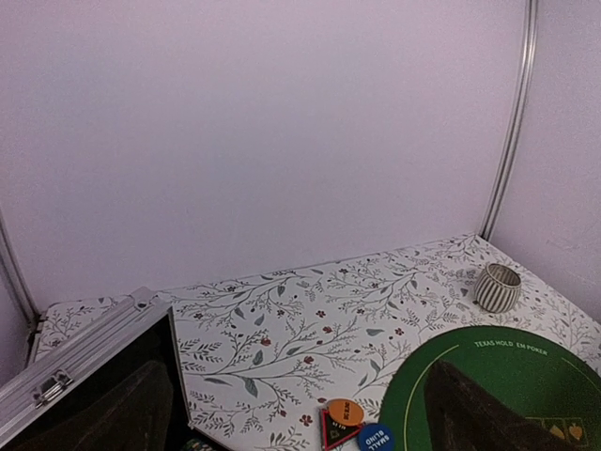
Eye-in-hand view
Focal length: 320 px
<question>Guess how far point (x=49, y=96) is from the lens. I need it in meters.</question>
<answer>About 0.346 m.</answer>
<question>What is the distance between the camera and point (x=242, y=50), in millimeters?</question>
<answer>438 mm or so.</answer>
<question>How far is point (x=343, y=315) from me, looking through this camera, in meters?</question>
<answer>Point (x=343, y=315) sits about 0.547 m away.</answer>
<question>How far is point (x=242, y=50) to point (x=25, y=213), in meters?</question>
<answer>I'd say 0.443 m.</answer>
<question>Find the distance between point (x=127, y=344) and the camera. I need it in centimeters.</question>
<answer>It's about 17.3 cm away.</answer>
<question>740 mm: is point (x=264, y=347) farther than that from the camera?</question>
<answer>No.</answer>
